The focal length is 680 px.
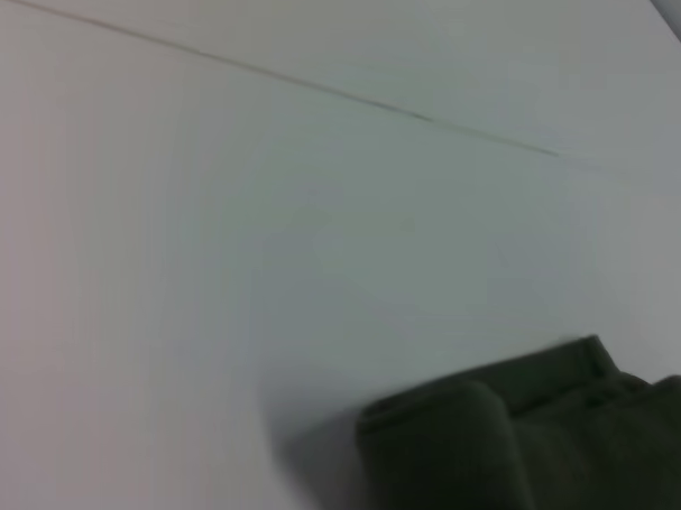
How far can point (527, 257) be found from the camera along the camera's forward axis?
1.143ft

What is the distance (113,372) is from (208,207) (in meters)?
0.075

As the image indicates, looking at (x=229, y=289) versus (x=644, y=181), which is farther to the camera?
(x=644, y=181)

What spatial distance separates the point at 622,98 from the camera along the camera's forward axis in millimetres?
585

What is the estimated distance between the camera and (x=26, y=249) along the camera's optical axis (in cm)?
19.5

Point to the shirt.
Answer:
(512, 453)

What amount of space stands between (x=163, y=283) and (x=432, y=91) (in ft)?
0.762

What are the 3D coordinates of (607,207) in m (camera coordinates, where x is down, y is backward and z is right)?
(-0.030, -0.437, 0.169)

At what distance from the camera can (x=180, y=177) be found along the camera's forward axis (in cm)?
24.4

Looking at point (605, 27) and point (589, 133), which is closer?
point (589, 133)

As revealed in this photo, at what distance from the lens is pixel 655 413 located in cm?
26.1

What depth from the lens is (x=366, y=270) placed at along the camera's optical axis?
27.2 centimetres

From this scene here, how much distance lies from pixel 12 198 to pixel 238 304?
7.5 cm

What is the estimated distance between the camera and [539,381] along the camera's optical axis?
0.946 feet

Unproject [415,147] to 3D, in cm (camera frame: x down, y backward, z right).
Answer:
(-5.5, -34.8, 3.8)

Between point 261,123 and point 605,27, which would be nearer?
point 261,123

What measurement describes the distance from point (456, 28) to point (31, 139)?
32.2 cm

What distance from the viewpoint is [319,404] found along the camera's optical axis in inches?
8.74
